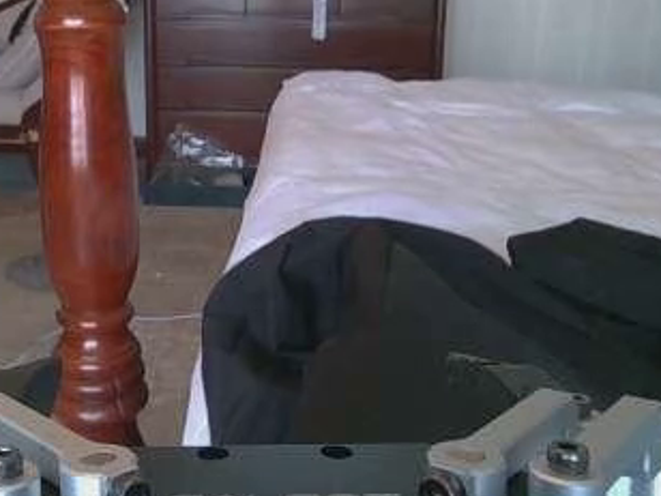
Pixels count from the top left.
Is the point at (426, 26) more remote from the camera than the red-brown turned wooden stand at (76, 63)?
yep
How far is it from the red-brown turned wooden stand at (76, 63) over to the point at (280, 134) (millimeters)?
The estimated distance from the point at (280, 134) to the red-brown turned wooden stand at (76, 63) is 608 millimeters.
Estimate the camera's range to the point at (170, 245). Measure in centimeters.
The point at (170, 245) is at a depth of 270.4 centimeters.
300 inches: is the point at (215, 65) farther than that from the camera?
nope
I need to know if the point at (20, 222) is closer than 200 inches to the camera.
yep
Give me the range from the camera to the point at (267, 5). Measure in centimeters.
Measured from the camera, the point at (267, 5) is 323.1 centimeters away.
